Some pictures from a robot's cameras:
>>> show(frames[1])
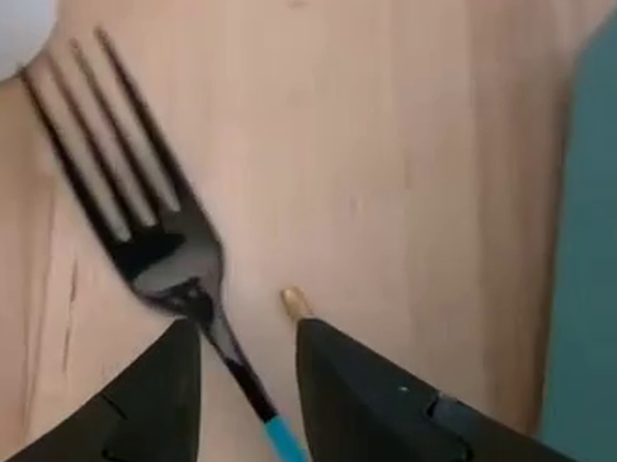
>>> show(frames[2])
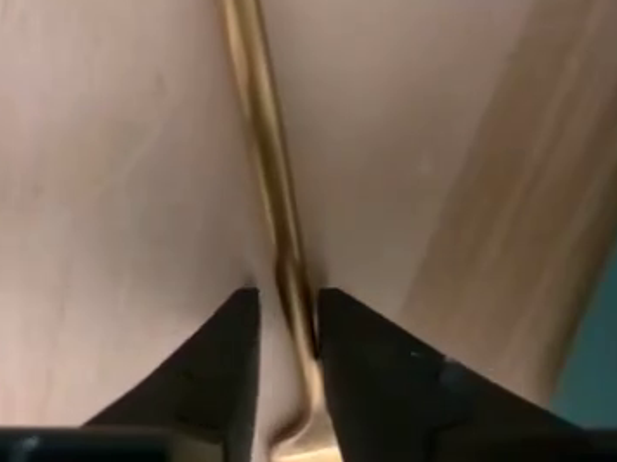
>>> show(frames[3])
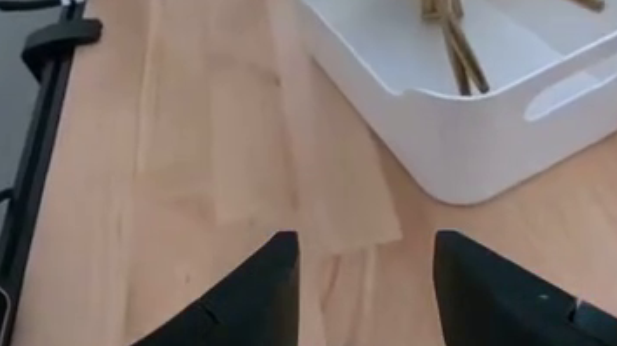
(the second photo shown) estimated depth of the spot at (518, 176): 0.106 m
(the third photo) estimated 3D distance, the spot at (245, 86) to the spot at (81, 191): 0.118 m
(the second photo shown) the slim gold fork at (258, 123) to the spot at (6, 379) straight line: 0.065 m
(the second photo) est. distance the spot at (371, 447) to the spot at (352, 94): 0.053 m
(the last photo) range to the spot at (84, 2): 0.476 m
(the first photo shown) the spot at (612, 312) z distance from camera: 0.128 m
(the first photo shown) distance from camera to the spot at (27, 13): 0.120 m
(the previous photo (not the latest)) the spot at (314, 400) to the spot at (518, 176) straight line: 0.056 m
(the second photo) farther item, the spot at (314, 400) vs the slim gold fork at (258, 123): the spot at (314, 400)
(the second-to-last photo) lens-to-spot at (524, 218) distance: 0.110 m
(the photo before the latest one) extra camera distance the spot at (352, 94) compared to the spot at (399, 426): 0.022 m
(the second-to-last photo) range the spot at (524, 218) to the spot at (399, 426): 0.056 m
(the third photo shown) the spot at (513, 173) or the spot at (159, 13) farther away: the spot at (159, 13)
